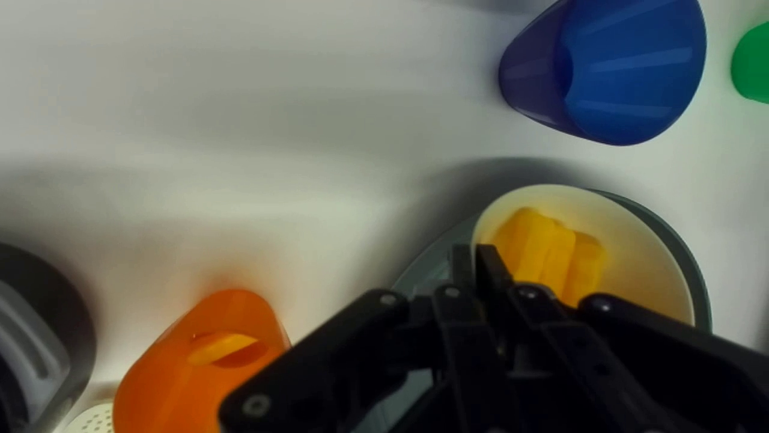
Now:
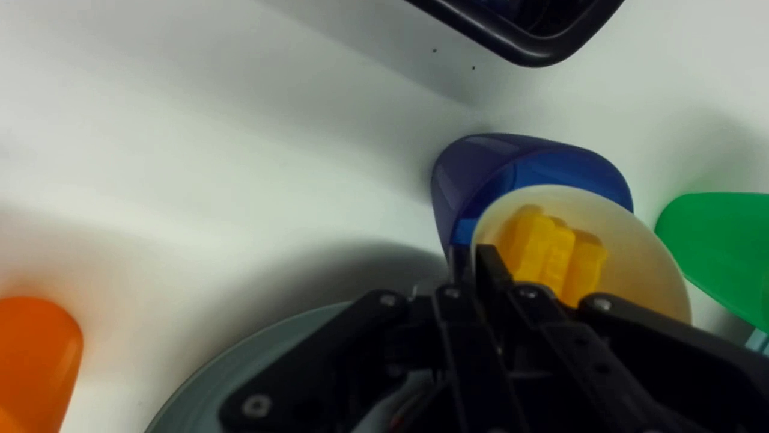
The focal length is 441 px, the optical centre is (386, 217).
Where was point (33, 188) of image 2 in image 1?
[208, 201]
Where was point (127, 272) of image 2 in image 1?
[293, 249]
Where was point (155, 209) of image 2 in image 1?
[300, 190]
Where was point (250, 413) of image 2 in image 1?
on the gripper
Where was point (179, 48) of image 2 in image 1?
[282, 49]
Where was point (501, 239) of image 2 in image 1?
moved
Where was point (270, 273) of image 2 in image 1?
[403, 217]
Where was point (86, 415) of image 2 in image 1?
hidden
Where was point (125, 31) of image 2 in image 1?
[239, 50]
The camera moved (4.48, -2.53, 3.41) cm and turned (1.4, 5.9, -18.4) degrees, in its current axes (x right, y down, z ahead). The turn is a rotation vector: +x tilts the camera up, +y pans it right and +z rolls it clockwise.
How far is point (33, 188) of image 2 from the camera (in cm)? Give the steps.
Match in image 1: (208, 201)
Lens distortion: small
Corrected for the turn = (208, 201) rotated by (-1.4, -5.9, 18.4) degrees = (167, 146)
Parallax in x = 167 - 33 = 134 px
Pixels from centre = 167 - 386 = -219 px
Depth = (focal length * move right - pixels from centre * move ahead) / parallax = (441 * 4.48 - (-219) * 3.41) / 134 = (1975.68 - (-746.79)) / 134 = 2722.47 / 134 = 20.3 cm
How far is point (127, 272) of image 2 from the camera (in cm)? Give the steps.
Match in image 1: (293, 249)
Lens distortion: small
Corrected for the turn = (293, 249) rotated by (-1.4, -5.9, 18.4) degrees = (238, 221)
Parallax in x = 238 - 127 = 111 px
Pixels from centre = 238 - 386 = -148 px
Depth = (focal length * move right - pixels from centre * move ahead) / parallax = (441 * 4.48 - (-148) * 3.41) / 111 = (1975.68 - (-504.68)) / 111 = 2480.36 / 111 = 22.3 cm
